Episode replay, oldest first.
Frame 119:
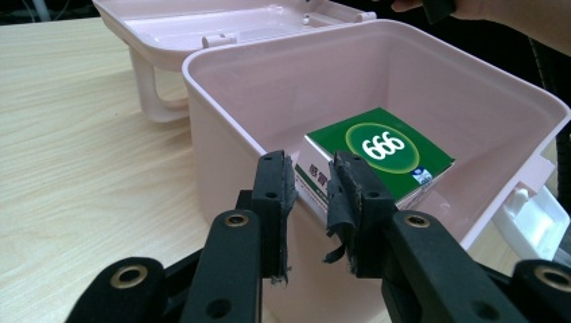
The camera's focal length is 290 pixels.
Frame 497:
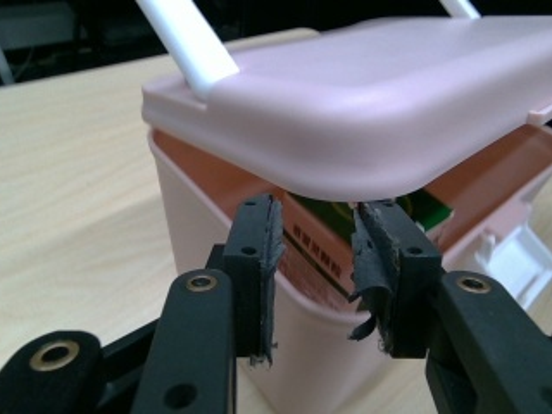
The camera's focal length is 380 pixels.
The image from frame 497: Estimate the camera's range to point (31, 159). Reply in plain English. Estimated at 37.7 centimetres.
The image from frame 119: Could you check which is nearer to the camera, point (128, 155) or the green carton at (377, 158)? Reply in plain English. Going with the green carton at (377, 158).
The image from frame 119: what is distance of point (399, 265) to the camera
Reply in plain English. The depth is 6.8 centimetres.
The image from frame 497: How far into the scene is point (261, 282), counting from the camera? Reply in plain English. 7.6 centimetres.
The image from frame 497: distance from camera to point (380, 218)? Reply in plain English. 9.1 centimetres from the camera.
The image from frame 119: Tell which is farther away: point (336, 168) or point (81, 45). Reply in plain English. Point (81, 45) is the farther one.
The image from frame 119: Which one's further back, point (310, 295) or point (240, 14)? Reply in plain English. Point (240, 14) is the farther one.
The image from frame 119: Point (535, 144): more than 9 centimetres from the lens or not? yes
